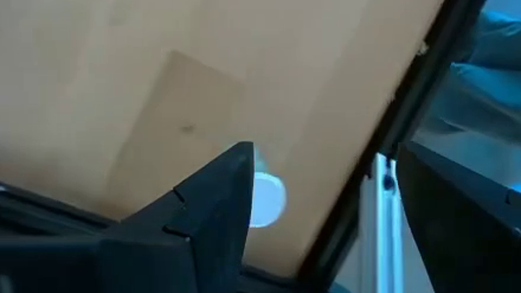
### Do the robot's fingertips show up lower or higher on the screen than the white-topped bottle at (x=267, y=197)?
higher

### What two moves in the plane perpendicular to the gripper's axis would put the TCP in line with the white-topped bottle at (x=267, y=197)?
0.8 in to the left, 2.3 in down

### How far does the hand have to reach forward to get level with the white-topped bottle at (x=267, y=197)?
about 2.6 in

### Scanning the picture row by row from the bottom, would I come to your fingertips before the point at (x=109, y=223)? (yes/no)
no

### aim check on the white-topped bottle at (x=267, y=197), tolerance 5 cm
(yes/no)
no

